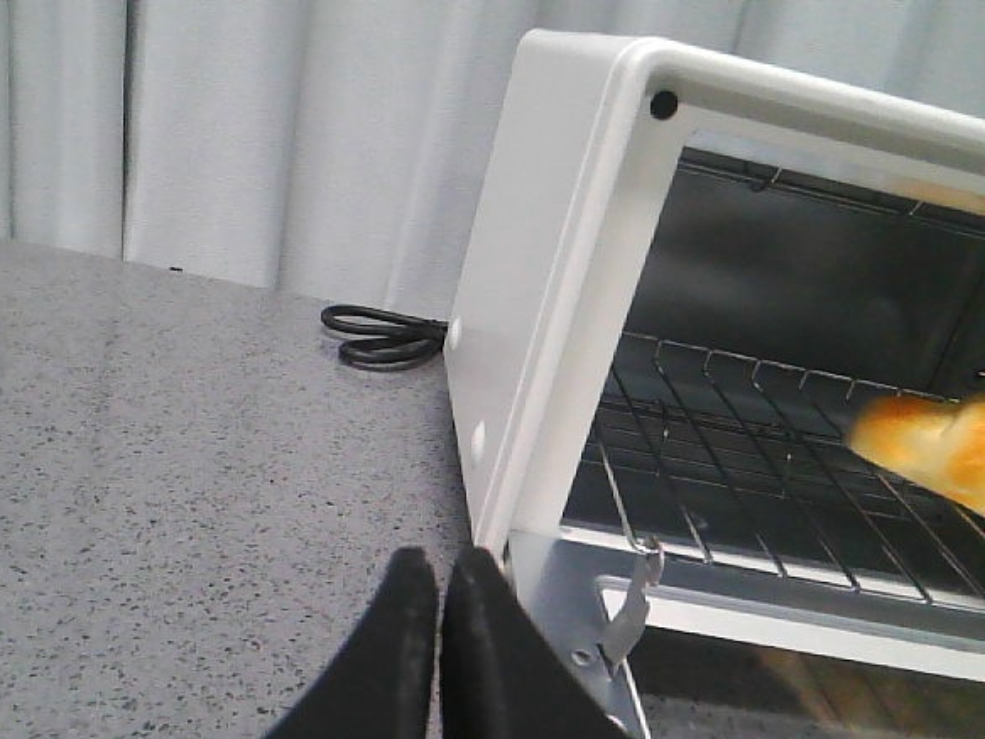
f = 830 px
The approach-axis offset between the TCP and the bread at (926, 440) is 173mm.
Laterally, the bread at (926, 440) lies away from the gripper tips by 174mm right.
